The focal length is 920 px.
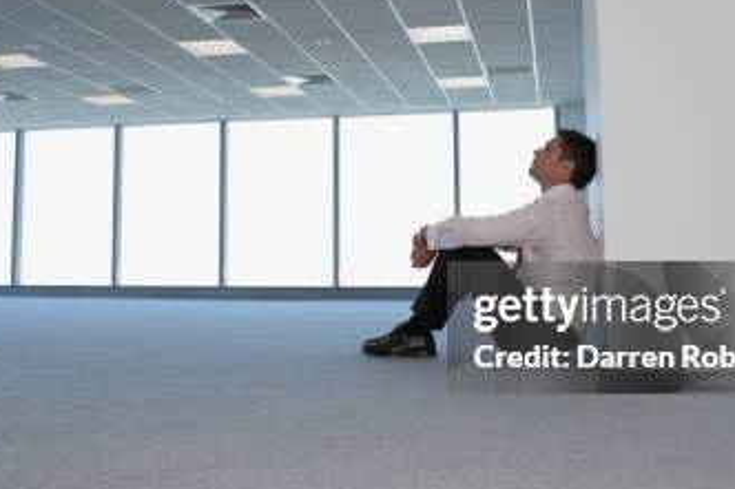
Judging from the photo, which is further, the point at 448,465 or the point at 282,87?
the point at 282,87

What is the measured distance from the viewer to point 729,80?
3373mm

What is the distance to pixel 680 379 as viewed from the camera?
323cm

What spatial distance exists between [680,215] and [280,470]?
205 cm

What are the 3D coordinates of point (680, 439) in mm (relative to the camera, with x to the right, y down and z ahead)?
(753, 466, 2300)

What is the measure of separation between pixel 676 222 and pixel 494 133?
12.5 meters

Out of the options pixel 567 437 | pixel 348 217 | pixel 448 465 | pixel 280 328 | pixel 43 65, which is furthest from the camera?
pixel 348 217

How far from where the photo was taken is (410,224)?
1616 centimetres

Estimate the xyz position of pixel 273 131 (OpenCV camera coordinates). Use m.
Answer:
(-1.71, -2.05, 16.52)

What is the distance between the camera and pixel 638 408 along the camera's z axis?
9.29 feet

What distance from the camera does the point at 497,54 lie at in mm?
11660

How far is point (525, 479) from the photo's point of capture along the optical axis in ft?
6.02

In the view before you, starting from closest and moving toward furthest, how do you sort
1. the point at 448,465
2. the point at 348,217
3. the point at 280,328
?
the point at 448,465 → the point at 280,328 → the point at 348,217

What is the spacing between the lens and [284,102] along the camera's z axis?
586 inches

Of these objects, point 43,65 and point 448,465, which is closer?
point 448,465

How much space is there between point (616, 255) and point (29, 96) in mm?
12796

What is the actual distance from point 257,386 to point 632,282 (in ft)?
4.53

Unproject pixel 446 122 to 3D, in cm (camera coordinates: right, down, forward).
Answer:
(135, -210, 1583)

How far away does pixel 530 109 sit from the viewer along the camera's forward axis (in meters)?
15.4

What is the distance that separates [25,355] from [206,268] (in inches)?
473

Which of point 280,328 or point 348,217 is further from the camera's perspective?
point 348,217

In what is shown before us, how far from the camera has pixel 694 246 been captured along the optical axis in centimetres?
336

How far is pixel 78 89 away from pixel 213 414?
12183 mm
